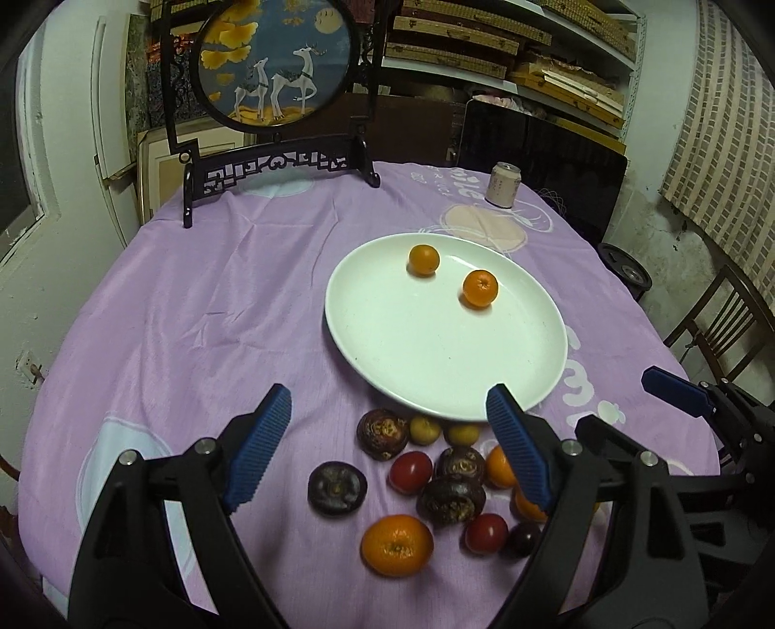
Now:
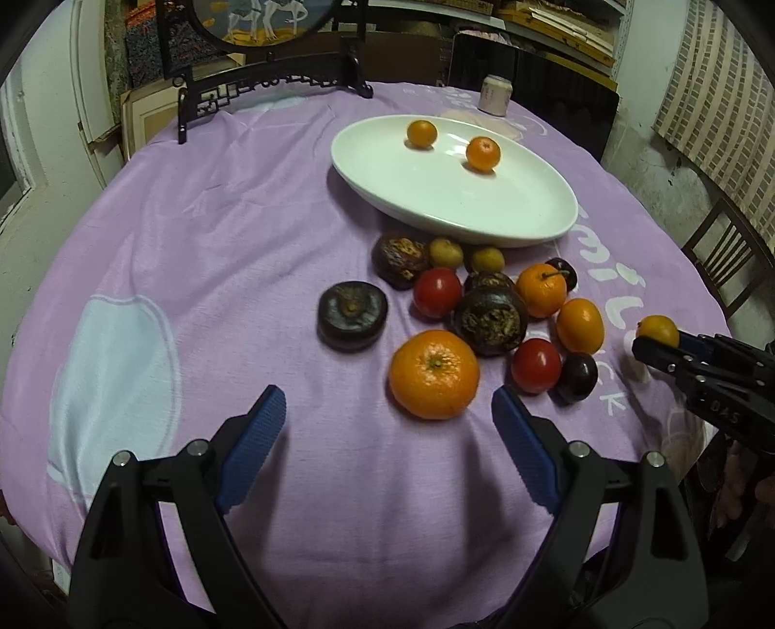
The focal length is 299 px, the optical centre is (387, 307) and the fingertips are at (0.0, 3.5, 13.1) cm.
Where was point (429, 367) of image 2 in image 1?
[391, 549]
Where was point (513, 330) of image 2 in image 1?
[467, 515]
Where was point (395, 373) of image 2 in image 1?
[366, 548]
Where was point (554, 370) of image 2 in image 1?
[499, 540]
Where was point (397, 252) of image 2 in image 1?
[378, 435]
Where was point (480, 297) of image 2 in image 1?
[444, 487]
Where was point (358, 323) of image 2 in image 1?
[340, 503]
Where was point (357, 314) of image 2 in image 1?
[340, 496]
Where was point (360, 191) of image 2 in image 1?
[349, 362]
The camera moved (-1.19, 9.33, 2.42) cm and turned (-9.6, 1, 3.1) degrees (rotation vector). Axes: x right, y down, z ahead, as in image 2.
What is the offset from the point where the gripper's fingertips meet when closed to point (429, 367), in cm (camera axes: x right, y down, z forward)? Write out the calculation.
Match in image 1: (391, 549)
Lens distortion: too large to triangulate
Depth by eye ≈ 13.2 cm
Right of the camera = (x - centre x) * depth / focal length = (429 - 387) * 13.2 / 299 = 1.9 cm
Down from the camera = (y - centre y) * depth / focal length = (367 - 307) * 13.2 / 299 = 2.6 cm
Offset = (right, down, depth) - fingertips = (1.9, 2.6, 13.2) - (0.0, 3.5, 13.1) = (1.9, -0.9, 0.1) cm
Between the fingers? yes
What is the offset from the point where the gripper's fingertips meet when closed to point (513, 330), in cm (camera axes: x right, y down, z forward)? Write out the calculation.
Match in image 1: (467, 515)
Lens distortion: too large to triangulate
Depth by eye ≈ 15.1 cm
Right of the camera ≈ 6.8 cm
Down from the camera ≈ 1.3 cm
Offset = (right, down, depth) - fingertips = (6.8, 1.3, 15.1) - (0.0, 3.5, 13.1) = (6.8, -2.2, 2.0) cm
Between the fingers? no
